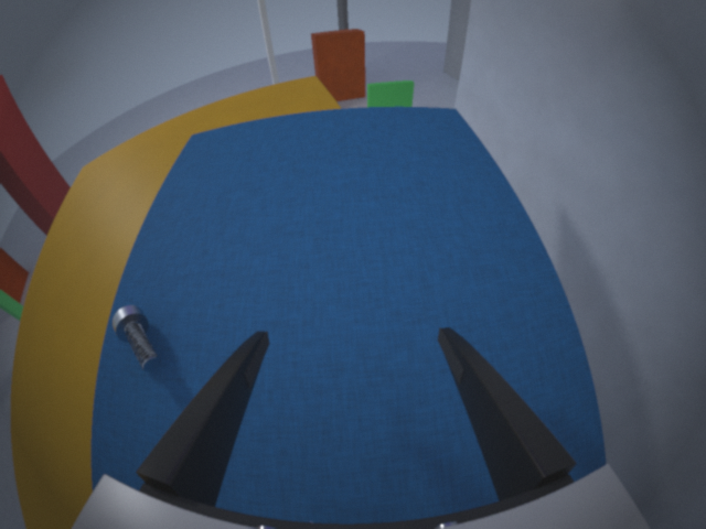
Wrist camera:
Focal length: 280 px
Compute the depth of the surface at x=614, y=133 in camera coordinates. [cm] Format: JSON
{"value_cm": 24}
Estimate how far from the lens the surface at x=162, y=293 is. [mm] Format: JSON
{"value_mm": 195}
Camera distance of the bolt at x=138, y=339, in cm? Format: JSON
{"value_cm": 15}
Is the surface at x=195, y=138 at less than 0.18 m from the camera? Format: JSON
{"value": false}
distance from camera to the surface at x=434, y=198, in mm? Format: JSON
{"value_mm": 240}
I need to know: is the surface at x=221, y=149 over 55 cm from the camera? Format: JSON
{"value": false}
